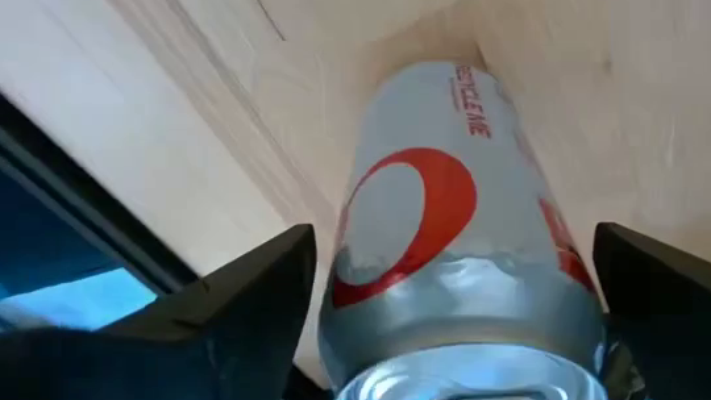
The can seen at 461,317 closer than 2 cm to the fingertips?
nope
